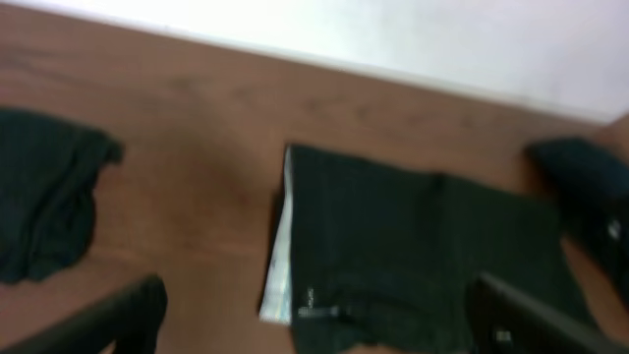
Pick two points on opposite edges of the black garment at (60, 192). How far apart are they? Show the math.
True size ≈ 15.3 cm
Edge pixels: (60, 122), (60, 268)
Size in the image = 268 − 122 = 146 px
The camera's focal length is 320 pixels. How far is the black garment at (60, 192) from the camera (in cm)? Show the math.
Distance = focal length × true size ÷ size in the image = 320 × 15.3 ÷ 146 = 33.5 cm
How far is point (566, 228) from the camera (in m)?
0.580
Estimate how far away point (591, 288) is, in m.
0.533
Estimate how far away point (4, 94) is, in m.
0.364
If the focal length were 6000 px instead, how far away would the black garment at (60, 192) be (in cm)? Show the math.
Distance = focal length × true size ÷ size in the image = 6000 × 15.3 ÷ 146 = 628.8 cm
